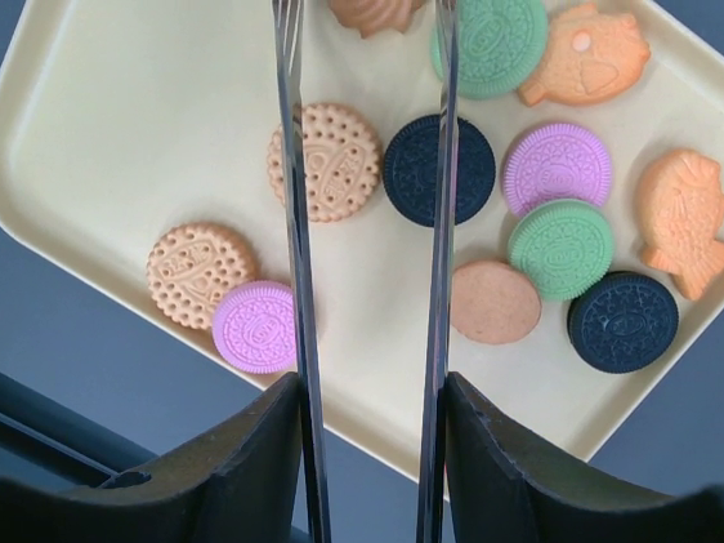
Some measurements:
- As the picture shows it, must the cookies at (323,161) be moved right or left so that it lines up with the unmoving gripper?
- right
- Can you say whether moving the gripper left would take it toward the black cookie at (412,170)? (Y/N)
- N
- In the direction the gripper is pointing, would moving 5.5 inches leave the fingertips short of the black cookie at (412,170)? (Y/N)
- N
